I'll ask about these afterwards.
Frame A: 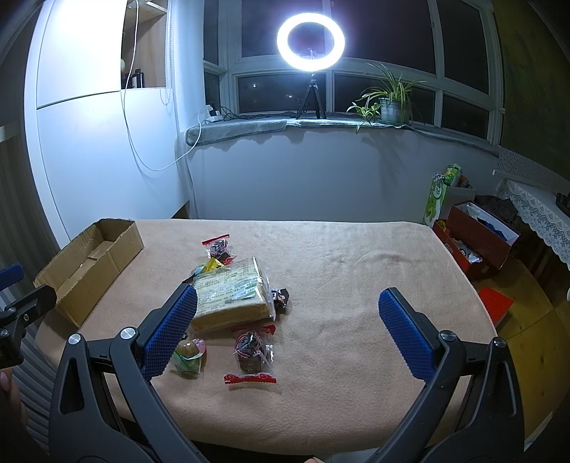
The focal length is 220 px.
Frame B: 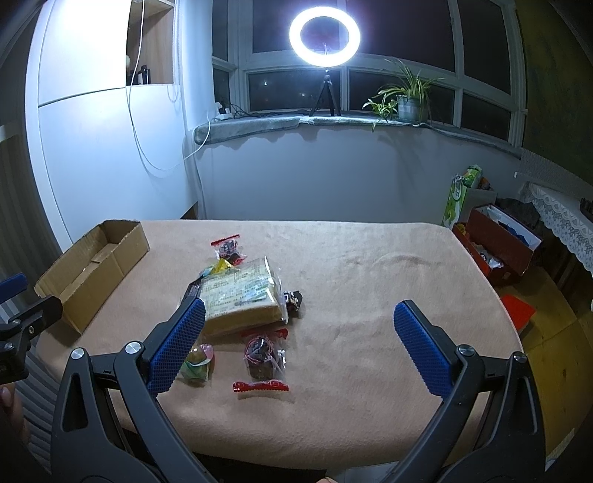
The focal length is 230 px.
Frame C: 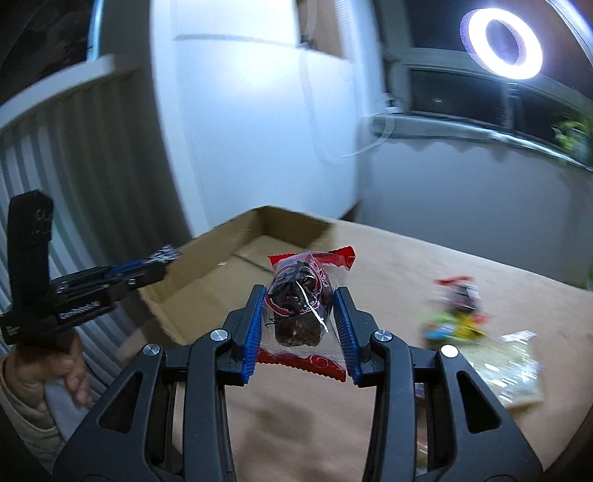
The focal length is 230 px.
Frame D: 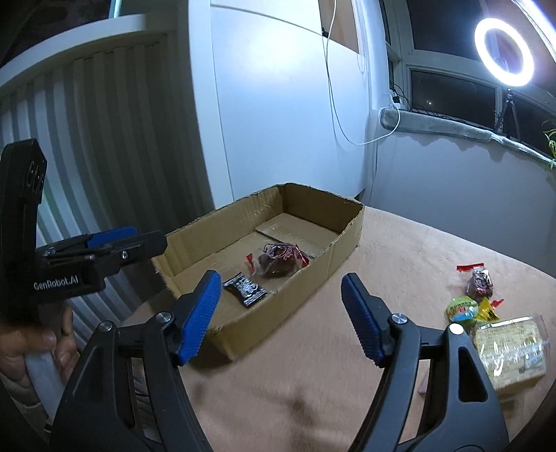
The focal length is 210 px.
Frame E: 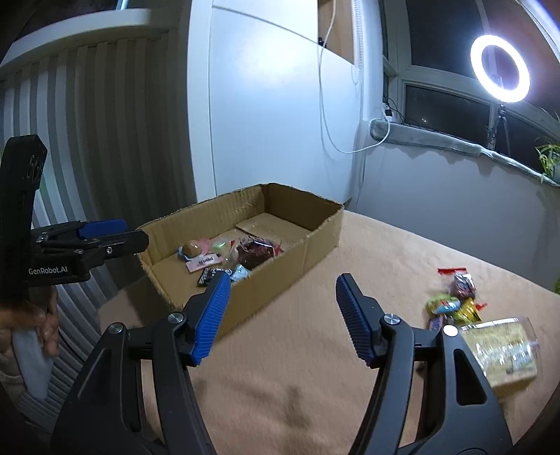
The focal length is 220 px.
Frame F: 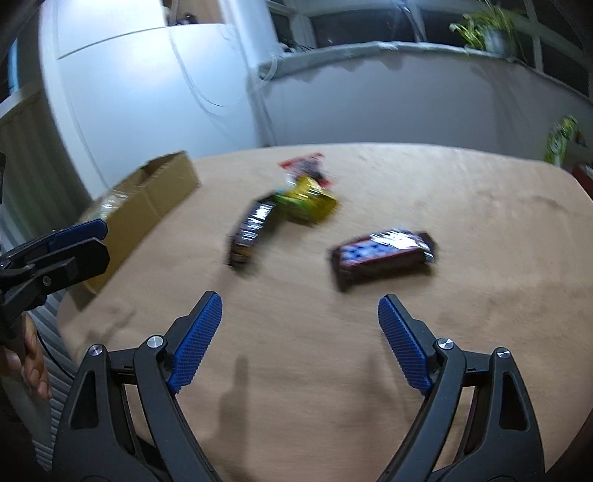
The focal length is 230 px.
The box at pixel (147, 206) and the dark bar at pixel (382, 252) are 29.6 centimetres apart.
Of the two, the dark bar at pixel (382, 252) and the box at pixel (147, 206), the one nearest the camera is the dark bar.
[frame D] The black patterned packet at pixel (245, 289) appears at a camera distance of 23.7 centimetres.
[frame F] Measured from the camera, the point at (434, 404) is 4.3 centimetres away.
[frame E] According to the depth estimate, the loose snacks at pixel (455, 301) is 17.8 centimetres from the camera.
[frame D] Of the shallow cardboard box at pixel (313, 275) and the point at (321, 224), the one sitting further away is the point at (321, 224).
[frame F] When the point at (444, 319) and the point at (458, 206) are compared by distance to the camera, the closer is the point at (444, 319).
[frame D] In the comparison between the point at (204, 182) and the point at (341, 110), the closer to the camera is the point at (204, 182).
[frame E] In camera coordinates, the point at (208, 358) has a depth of 15.9 centimetres.
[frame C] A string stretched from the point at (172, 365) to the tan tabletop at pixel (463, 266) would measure 38.5 centimetres.
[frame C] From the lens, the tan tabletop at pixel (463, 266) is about 29.2 centimetres away.
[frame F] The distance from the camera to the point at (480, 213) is 16.9 centimetres.
